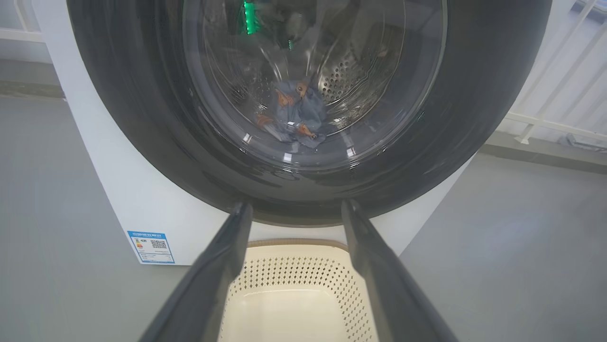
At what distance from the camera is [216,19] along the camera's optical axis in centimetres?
27.0

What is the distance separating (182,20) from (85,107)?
16.0 centimetres

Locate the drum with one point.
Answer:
[351,78]

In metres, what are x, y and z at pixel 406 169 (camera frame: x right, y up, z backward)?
(0.142, -0.007, -0.322)

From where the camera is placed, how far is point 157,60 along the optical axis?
0.235 metres

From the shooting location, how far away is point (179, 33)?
0.787 feet

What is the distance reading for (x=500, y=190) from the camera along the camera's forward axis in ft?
3.046

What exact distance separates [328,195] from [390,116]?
145mm

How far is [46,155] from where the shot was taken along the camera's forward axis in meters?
0.645

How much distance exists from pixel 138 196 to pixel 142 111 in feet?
0.567

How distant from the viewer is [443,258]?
2.035 ft

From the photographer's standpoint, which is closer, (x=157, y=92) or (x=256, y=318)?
(x=157, y=92)

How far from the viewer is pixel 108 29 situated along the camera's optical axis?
199 millimetres

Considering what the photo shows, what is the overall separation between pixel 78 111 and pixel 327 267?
0.484 m

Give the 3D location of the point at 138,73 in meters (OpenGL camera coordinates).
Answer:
(-0.170, 0.094, -0.234)

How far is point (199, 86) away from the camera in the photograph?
0.280 meters

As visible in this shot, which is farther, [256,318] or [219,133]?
[256,318]

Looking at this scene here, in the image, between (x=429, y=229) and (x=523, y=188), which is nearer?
(x=429, y=229)
